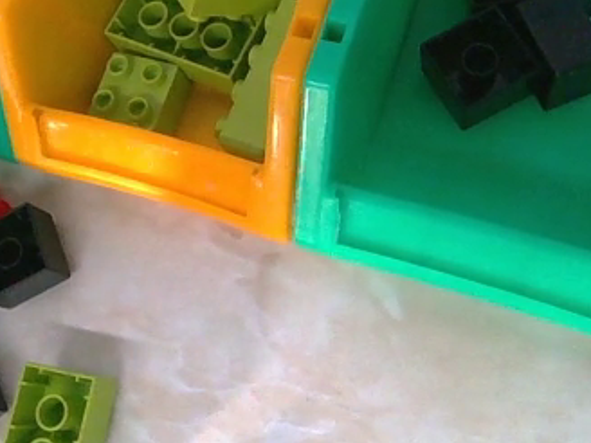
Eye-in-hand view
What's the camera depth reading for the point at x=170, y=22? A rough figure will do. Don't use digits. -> Two hundred eighty-eight millimetres
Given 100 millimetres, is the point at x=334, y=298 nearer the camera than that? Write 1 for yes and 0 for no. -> 0
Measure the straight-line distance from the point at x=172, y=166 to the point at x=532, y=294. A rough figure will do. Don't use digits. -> One hundred twenty-eight millimetres
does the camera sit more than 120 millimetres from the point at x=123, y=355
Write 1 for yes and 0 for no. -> 1
